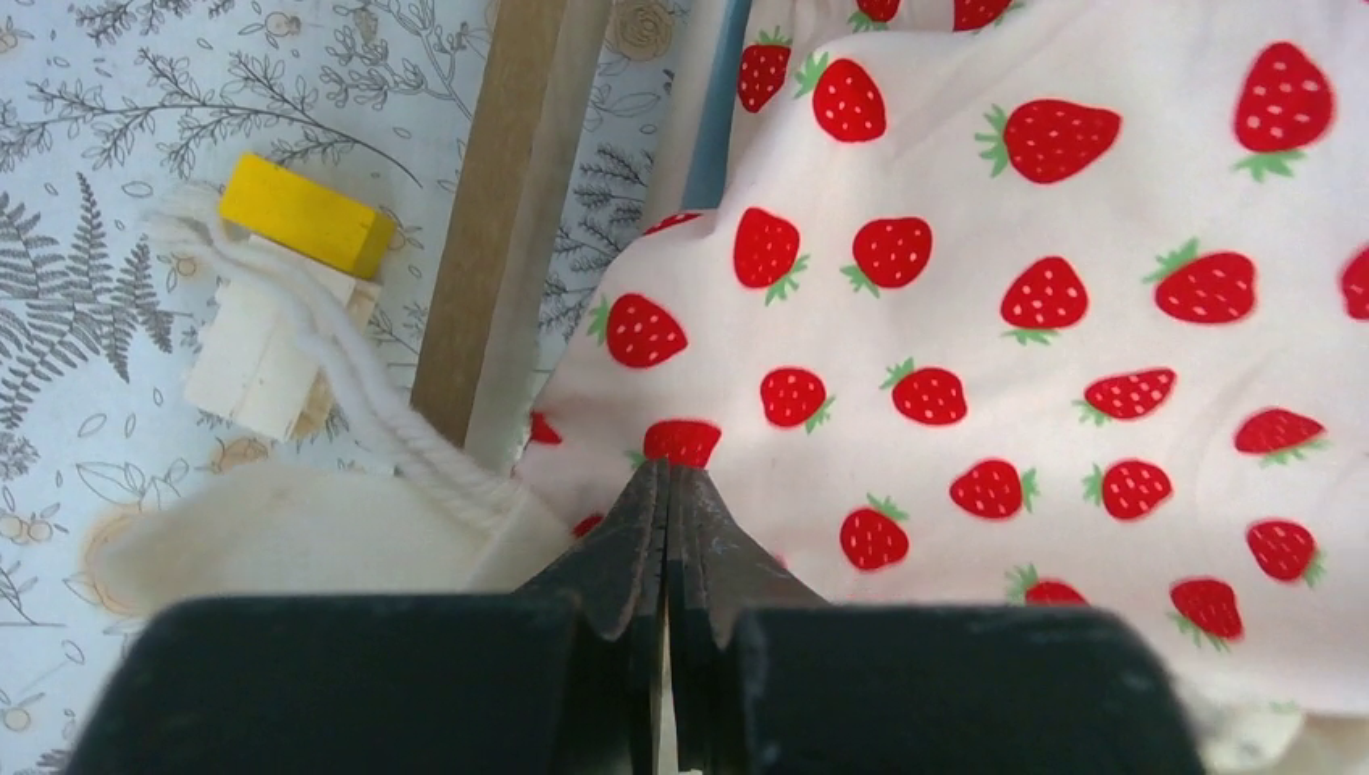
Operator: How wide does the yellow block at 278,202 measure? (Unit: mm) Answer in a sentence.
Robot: A grasp on the yellow block at 278,202 requires a jaw opening of about 25 mm.
